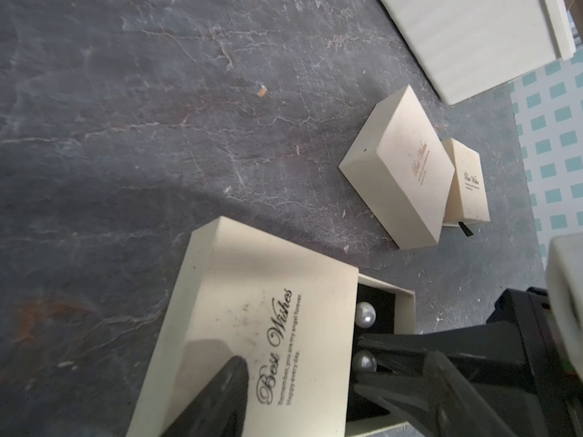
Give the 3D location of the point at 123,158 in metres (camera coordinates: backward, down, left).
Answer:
(-0.126, -0.023, 0.068)

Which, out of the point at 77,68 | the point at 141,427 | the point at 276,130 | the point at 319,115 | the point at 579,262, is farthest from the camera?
the point at 319,115

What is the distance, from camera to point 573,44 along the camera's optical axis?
222 mm

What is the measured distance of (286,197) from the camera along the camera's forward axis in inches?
6.68

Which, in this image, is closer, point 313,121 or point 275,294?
point 275,294

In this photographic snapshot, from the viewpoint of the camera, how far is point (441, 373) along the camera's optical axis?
0.076 meters

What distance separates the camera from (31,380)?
101mm

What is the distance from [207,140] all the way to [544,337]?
0.190m

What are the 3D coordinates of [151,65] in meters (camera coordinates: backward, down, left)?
(-0.139, -0.067, 0.064)

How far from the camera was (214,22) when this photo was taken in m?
0.163

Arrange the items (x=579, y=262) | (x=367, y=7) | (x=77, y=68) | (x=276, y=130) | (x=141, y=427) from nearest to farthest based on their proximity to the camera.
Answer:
(x=579, y=262)
(x=141, y=427)
(x=77, y=68)
(x=276, y=130)
(x=367, y=7)

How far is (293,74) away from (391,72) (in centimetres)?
14.0

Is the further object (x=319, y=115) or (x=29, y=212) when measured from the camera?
(x=319, y=115)

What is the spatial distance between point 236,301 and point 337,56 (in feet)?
0.667

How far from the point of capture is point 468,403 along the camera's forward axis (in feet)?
0.211

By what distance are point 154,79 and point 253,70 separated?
0.057 meters

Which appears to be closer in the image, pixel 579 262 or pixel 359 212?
pixel 579 262

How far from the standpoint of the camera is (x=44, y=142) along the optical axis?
4.47 inches

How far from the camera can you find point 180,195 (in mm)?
136

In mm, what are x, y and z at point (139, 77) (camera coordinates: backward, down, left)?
(-136, -60, 67)

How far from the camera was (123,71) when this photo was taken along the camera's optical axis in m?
0.132

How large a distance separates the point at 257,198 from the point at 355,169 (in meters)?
0.076

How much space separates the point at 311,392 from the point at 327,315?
0.031 m
